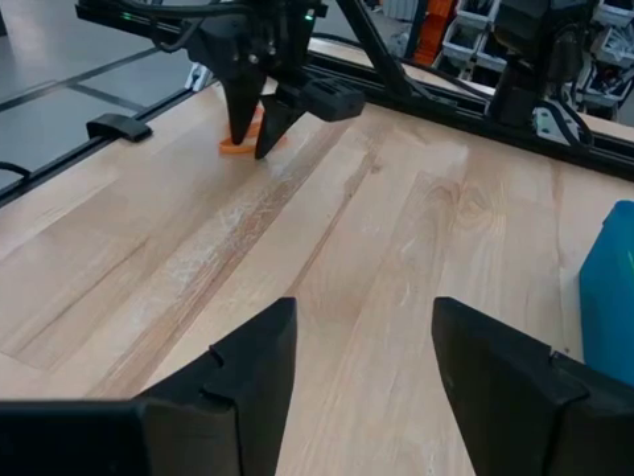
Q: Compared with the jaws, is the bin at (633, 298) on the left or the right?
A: Right.
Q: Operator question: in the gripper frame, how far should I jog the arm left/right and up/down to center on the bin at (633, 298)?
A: Right by 169mm, then down by 61mm.
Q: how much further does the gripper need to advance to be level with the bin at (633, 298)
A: 122mm.
